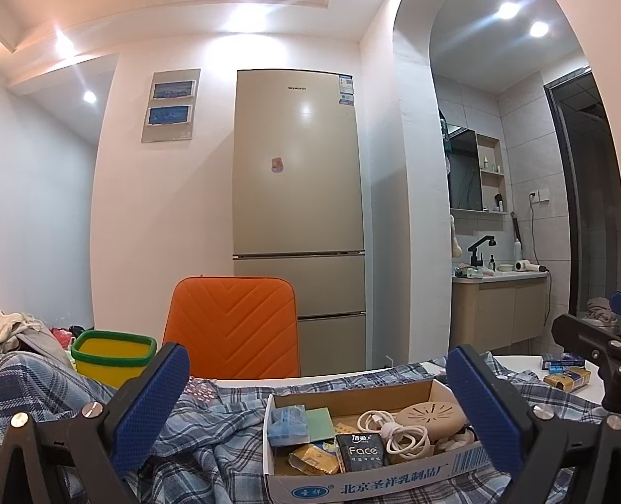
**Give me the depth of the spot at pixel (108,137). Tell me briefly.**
I'd estimate 1.48 meters.

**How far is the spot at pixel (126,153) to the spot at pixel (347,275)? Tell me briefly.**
approx 1.44 meters

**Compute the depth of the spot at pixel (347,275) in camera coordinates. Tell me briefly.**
The spot at pixel (347,275) sits about 1.20 meters away.

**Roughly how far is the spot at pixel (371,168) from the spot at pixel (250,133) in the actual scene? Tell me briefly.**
~0.85 meters

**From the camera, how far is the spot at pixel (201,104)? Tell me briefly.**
It's about 1.59 meters away.

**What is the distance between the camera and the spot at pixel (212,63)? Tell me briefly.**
Close to 1.60 meters.

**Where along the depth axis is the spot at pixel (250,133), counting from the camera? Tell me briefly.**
1.14 meters, roughly.

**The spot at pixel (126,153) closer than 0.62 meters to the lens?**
no

